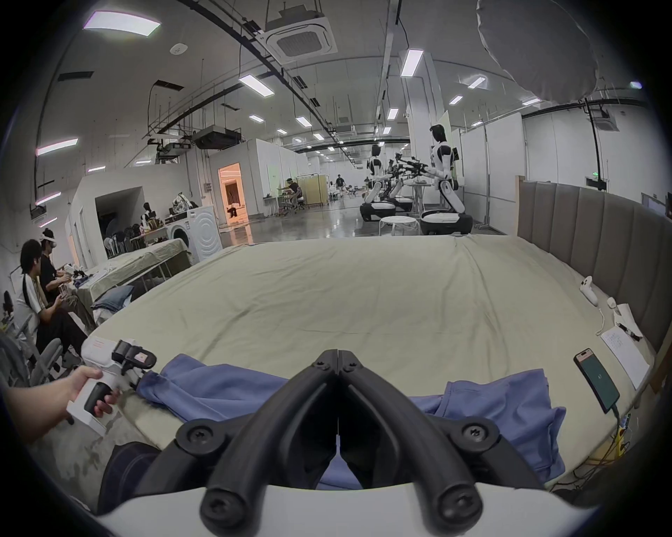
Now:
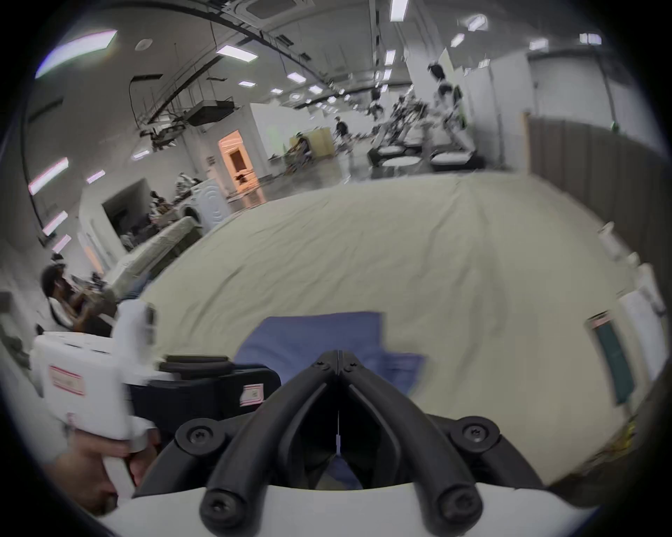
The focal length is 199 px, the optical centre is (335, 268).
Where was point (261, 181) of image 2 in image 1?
[251, 219]
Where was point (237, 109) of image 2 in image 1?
[242, 142]
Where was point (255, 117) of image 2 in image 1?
[258, 153]
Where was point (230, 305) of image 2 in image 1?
[245, 347]
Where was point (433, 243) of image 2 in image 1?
[446, 302]
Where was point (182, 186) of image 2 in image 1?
[178, 206]
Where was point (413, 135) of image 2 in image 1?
[405, 192]
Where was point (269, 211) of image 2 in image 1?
[272, 252]
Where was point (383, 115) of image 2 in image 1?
[380, 170]
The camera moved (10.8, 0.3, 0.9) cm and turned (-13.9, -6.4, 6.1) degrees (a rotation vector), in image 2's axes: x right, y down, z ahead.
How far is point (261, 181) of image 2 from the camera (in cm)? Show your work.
Match in image 1: (251, 219)
Lens distortion: too large to triangulate
Depth by eye ≈ 688.9 cm
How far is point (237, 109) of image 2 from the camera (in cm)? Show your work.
Match in image 1: (242, 142)
Lens distortion: too large to triangulate
Depth by eye ≈ 518.8 cm
